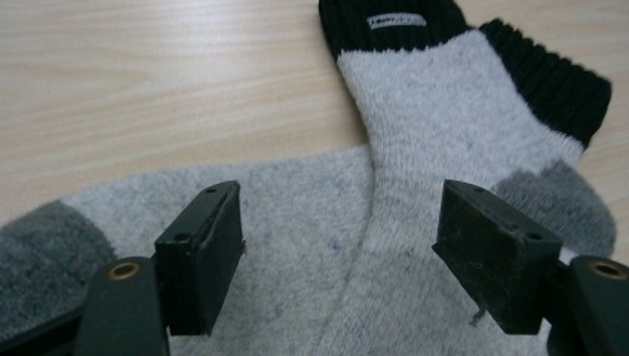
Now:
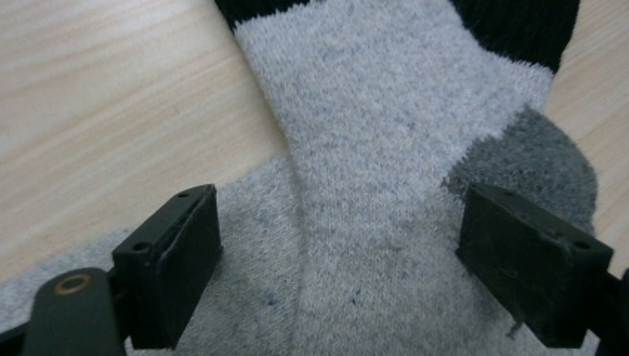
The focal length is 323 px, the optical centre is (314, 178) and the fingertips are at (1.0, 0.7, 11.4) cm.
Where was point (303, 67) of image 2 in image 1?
[392, 87]
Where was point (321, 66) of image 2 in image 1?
[405, 90]
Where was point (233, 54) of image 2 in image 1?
[329, 74]
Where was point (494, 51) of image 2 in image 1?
[538, 117]
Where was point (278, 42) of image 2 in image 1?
[373, 68]
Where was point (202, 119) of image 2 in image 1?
[297, 110]
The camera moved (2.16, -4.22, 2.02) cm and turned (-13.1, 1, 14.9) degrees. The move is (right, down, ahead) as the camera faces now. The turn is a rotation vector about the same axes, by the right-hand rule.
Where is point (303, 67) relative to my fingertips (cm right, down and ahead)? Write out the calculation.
In image 1: (392, 87)
Lens distortion: small
Corrected for the turn = (392, 87) rotated by (13.1, -1, -14.9) degrees = (355, -17)
Parallax in y = -17 - 67 = -84 px
Pixels from centre = -17 - 178 = -195 px
Depth = (focal length × move down - pixels from centre × move ahead) / parallax = (323 × (-4.22) - (-195) × 2.02) / (-84) = (-1363.06 - (-393.9)) / (-84) = -969.16 / (-84) = 11.5 cm
Right of the camera = (x - centre x) × depth / focal length = (303 - 314) × 11.5 / 323 = -0.4 cm
Down from the camera = (y - centre y) × depth / focal length = (67 - 178) × 11.5 / 323 = -4.0 cm
From the fingertips = (right, down, depth) - fingertips = (-0.4, -4.0, 11.5) - (1.0, 0.7, 11.4) = (-1.4, -4.7, 0.1) cm
Between the fingers? no
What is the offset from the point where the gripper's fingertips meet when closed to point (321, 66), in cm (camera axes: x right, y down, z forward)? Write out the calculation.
In image 1: (405, 90)
Lens distortion: small
Corrected for the turn = (405, 90) rotated by (13.1, -1, -14.9) degrees = (370, -18)
Parallax in y = -18 - 66 = -84 px
Pixels from centre = -18 - 178 = -196 px
Depth = (focal length × move down - pixels from centre × move ahead) / parallax = (323 × (-4.22) - (-196) × 2.02) / (-84) = (-1363.06 - (-395.92)) / (-84) = -967.14 / (-84) = 11.5 cm
Right of the camera = (x - centre x) × depth / focal length = (321 - 314) × 11.5 / 323 = 0.2 cm
Down from the camera = (y - centre y) × depth / focal length = (66 - 178) × 11.5 / 323 = -4.0 cm
From the fingertips = (right, down, depth) - fingertips = (0.2, -4.0, 11.5) - (1.0, 0.7, 11.4) = (-0.8, -4.7, 0.1) cm
Between the fingers? no
